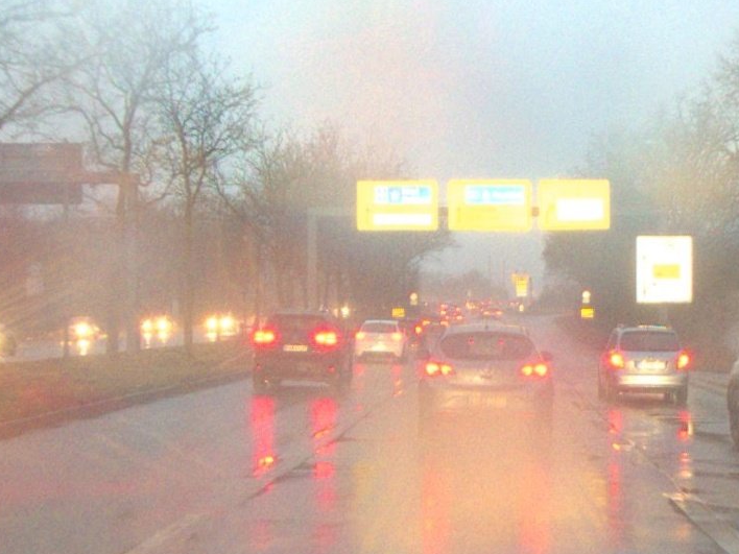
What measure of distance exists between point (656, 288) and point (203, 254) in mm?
19501

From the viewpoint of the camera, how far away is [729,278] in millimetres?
71821

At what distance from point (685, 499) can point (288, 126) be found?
22.9m

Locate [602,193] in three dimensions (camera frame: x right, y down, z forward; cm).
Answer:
(1009, -343, 7246)

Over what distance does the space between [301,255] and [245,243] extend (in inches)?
93.8

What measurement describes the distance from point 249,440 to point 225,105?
1828 centimetres

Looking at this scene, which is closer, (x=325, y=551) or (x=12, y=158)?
(x=12, y=158)

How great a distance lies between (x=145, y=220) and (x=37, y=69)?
1206cm

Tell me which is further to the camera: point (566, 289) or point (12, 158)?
point (566, 289)

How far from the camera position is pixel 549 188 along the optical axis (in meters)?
72.7

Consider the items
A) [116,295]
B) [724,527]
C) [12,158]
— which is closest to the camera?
[116,295]

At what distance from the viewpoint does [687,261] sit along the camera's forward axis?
72248 millimetres

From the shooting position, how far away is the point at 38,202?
5977cm

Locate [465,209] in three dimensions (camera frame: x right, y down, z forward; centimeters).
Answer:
(413, -278, 7288)

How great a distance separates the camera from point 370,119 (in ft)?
239

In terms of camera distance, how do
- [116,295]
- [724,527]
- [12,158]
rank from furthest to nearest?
[724,527] → [12,158] → [116,295]

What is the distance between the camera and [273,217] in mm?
72962

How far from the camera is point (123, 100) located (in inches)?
1894

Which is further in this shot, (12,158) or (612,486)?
(612,486)

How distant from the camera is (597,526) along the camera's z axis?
72.0 meters

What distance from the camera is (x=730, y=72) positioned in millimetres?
71346

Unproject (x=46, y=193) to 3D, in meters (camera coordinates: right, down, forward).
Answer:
(-11.15, -2.75, 59.82)

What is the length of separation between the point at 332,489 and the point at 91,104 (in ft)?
93.8
